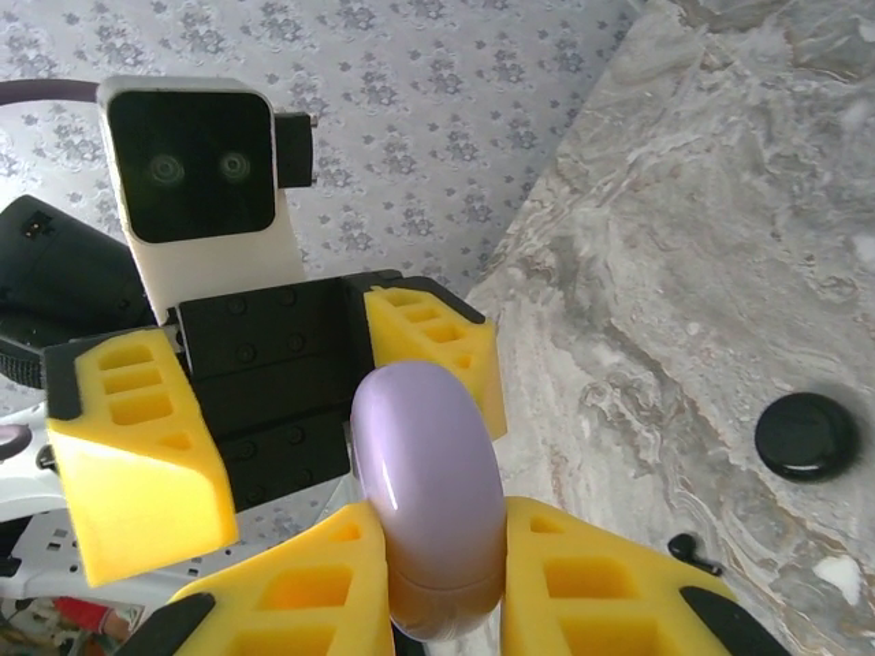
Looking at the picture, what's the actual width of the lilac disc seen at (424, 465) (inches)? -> roughly 0.8 in
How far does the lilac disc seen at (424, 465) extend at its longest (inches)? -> Around 1.8 in long.
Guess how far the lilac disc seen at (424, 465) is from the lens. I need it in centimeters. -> That's 8.2 cm.
